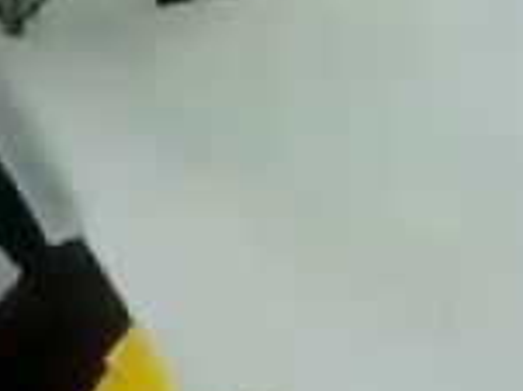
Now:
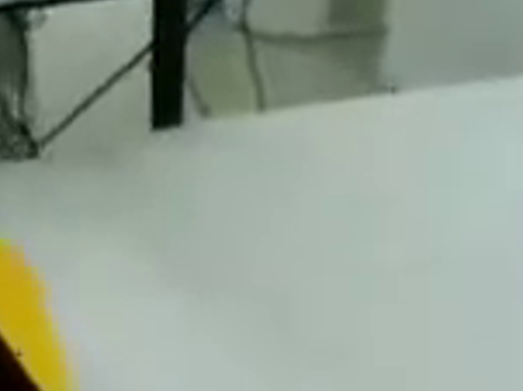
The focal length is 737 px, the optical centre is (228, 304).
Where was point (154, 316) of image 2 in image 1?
[148, 191]
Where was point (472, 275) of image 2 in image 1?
out of view
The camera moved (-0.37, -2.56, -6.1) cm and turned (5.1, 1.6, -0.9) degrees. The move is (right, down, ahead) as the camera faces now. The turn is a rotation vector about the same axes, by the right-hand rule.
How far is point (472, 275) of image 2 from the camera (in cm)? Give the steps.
Match in image 1: out of view, so can't triangulate
Depth ~ 40.1 cm
